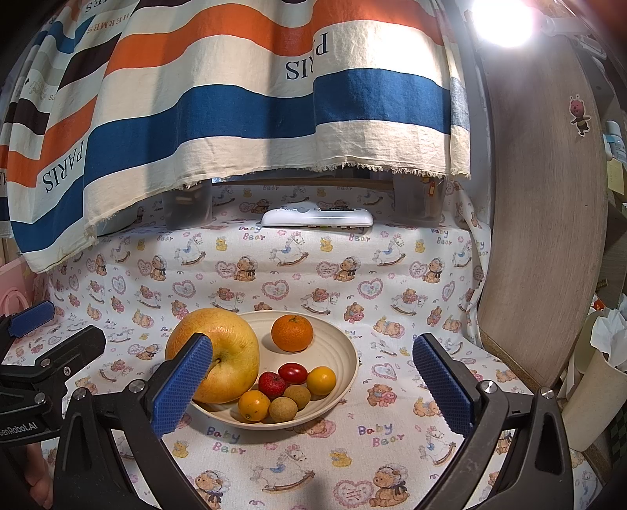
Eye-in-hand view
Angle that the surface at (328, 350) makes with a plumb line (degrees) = 73
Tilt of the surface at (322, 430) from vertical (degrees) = 90
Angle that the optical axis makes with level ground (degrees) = 15
